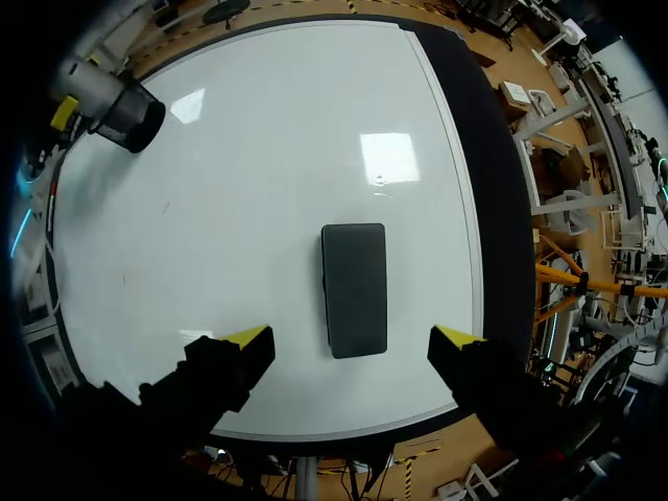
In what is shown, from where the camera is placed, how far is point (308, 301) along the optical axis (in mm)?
201

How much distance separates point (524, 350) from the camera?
0.779ft

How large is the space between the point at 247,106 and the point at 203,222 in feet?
0.449

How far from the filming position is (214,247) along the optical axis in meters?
0.190

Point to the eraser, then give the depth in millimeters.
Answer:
(355, 273), 157 millimeters

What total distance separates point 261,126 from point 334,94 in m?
0.087

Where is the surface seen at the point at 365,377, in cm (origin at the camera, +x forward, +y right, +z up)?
(20.9, 2.0, -13.6)

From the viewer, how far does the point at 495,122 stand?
0.730ft

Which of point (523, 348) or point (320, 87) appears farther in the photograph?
point (523, 348)

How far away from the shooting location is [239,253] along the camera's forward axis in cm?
19.3

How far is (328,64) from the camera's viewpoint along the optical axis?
0.196 m

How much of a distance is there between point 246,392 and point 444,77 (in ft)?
1.225

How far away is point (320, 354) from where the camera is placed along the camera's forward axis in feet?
0.667

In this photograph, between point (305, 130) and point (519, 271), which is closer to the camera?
point (305, 130)

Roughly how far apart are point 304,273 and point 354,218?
6.9 cm

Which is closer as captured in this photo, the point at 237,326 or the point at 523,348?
the point at 237,326

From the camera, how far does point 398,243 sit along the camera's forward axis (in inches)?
8.18

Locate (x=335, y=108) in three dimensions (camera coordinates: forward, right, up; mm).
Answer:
(198, -12, 152)
